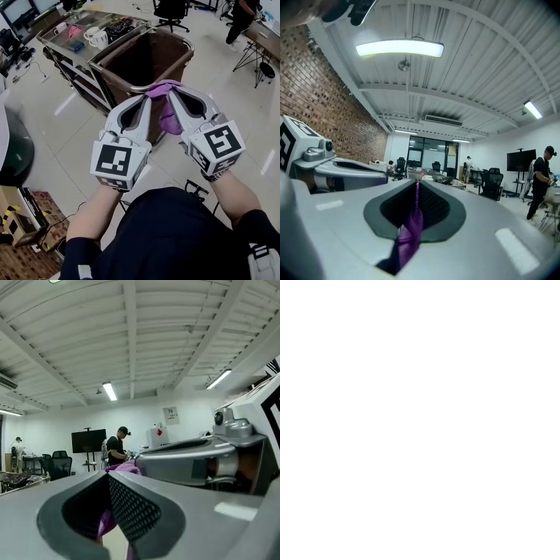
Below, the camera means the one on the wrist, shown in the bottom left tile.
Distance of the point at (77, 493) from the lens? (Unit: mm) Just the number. 67
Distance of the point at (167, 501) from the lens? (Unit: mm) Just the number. 68
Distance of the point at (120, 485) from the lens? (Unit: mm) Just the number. 92
